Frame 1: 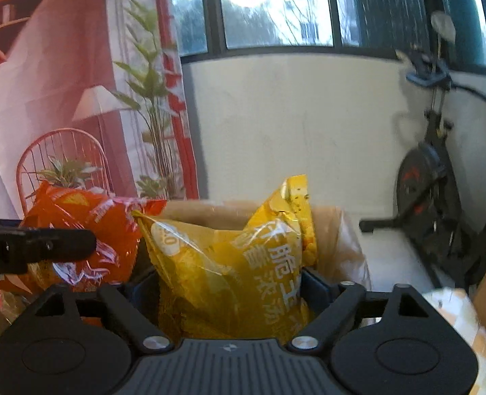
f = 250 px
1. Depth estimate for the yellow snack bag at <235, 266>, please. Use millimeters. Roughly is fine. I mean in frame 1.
roughly 117 mm
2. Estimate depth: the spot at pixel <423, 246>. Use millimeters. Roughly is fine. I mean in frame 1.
roughly 1044 mm
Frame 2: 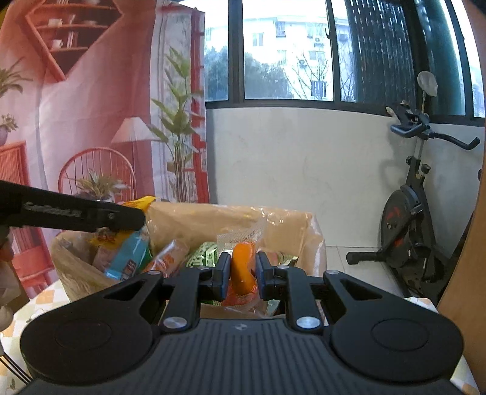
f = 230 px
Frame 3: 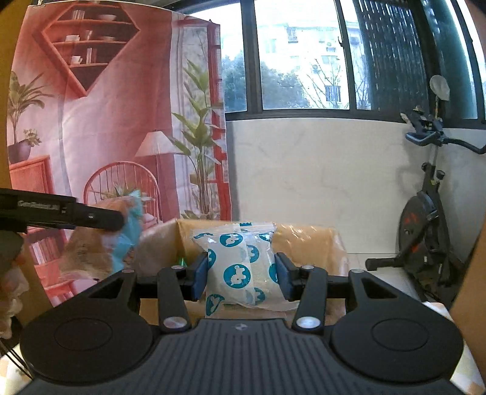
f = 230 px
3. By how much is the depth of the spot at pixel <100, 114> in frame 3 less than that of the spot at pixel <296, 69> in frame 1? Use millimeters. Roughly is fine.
429 mm
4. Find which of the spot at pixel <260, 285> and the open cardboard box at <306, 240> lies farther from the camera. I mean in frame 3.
the open cardboard box at <306, 240>
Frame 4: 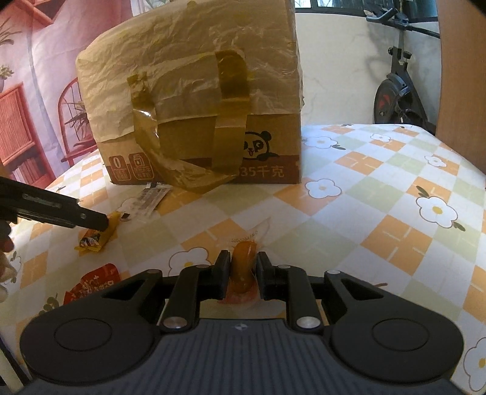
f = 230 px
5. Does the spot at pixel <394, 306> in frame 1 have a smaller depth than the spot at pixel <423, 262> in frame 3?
yes
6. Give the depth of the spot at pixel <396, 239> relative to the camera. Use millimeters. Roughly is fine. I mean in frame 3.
roughly 1411 mm
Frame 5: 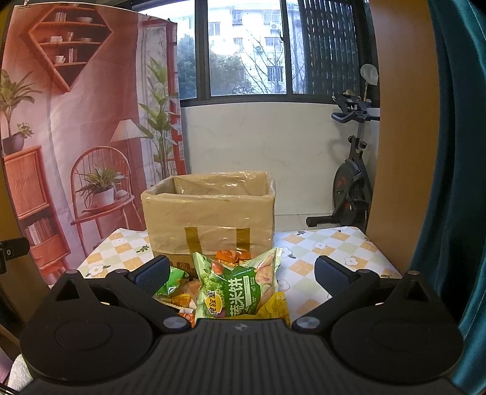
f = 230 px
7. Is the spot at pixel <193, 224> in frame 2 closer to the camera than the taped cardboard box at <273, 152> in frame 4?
no
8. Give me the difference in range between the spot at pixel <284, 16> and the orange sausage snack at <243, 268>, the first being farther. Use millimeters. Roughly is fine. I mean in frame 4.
roughly 23 mm
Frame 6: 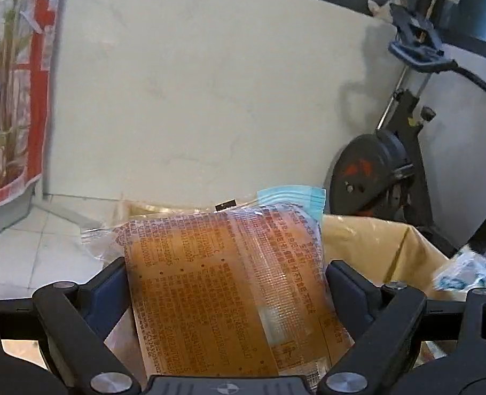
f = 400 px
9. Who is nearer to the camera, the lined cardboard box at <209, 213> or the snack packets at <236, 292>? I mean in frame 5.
the snack packets
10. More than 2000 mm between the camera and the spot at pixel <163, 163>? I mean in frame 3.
no
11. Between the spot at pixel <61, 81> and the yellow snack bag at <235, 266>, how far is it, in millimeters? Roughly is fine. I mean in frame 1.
roughly 1008 mm
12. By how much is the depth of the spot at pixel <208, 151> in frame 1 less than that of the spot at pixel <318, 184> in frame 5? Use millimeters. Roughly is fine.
361 mm
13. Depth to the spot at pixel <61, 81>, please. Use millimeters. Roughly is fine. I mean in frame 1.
roughly 697 mm
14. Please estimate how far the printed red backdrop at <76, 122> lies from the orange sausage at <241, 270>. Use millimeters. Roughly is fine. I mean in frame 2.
roughly 1015 mm
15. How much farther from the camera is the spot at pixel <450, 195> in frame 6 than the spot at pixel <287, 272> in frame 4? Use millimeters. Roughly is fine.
1319 mm
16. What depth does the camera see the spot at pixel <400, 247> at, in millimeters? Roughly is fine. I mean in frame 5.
roughly 518 mm
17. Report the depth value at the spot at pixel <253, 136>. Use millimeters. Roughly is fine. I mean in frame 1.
roughly 1457 mm
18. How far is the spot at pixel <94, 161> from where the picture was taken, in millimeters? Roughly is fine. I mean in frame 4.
roughly 474 mm
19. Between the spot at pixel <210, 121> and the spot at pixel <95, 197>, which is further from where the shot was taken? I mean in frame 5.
the spot at pixel <210, 121>
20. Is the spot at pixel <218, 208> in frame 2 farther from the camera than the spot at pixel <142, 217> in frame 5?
no
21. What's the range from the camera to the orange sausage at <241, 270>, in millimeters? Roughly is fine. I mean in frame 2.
roughly 128 mm
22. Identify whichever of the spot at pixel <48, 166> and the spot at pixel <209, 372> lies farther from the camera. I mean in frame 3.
the spot at pixel <48, 166>
